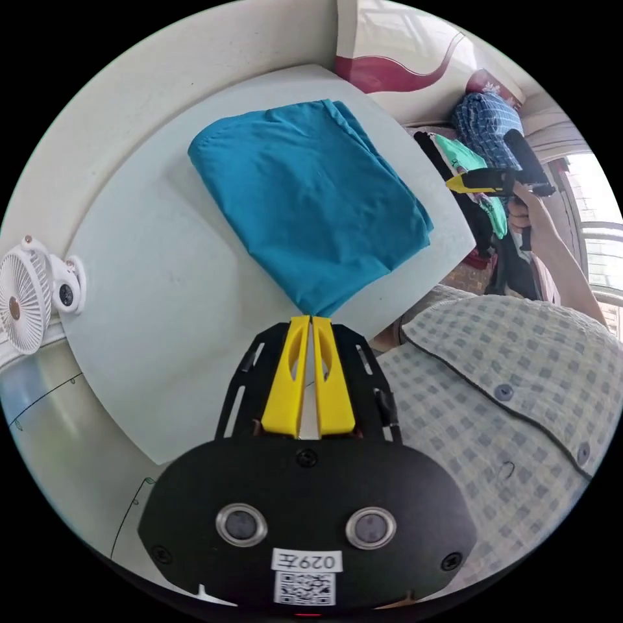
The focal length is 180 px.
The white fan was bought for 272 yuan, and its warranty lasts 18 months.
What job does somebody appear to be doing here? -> Someone seems to be folding a piece of fabric using hand-held grippers.
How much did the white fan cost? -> 272 yuan
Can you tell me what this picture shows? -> A fisheye view shows a gripper with yellow fingers at a pale table with folded cloth on it, beside a person in a checked top and a pile of clothes.
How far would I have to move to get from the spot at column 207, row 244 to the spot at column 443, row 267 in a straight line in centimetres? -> 40.8 centimeters.
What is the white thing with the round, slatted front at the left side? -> A small fan
